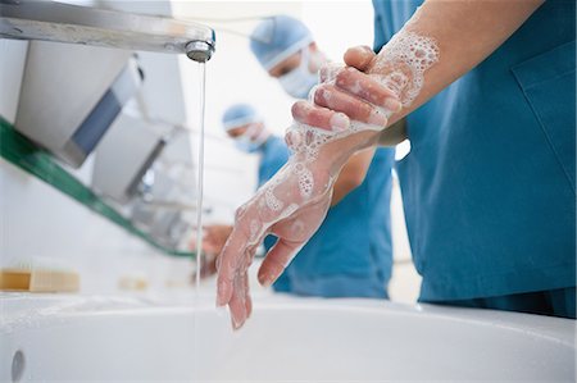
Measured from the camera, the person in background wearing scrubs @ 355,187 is 6.6 ft away.
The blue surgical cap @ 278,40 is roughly 0.6 ft across.
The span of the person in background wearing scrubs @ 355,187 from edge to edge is 1.5 ft.
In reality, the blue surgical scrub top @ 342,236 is 1.7 ft wide.
